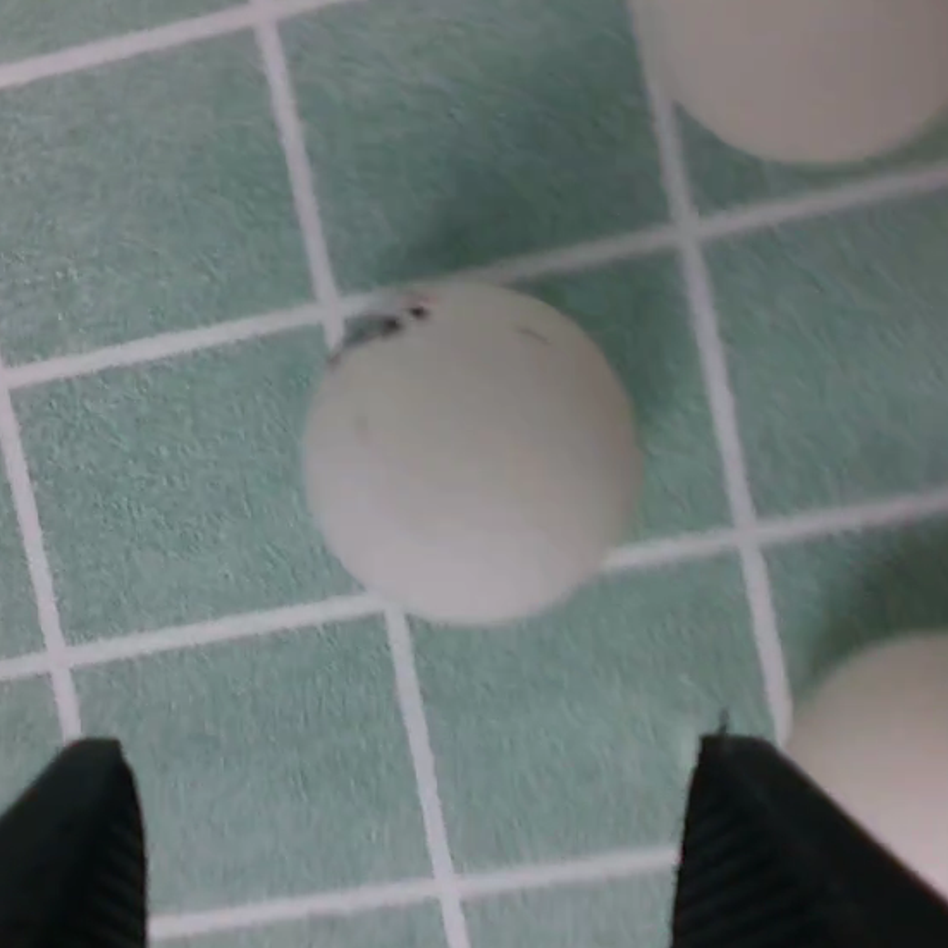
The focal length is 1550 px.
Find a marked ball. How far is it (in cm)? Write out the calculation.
Pixel: (470, 453)
Endpoints: (325, 367), (617, 542)
Size in pixels = √((617 - 325)² + (542 - 367)²) = 340 px
True size ≈ 4.0 cm
Distance = focal length · true size / size in pixels = 1550 · 4.0 / 340 = 18.2 cm
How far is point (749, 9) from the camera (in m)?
0.17
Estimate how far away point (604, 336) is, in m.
0.20
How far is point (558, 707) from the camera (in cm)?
20.7
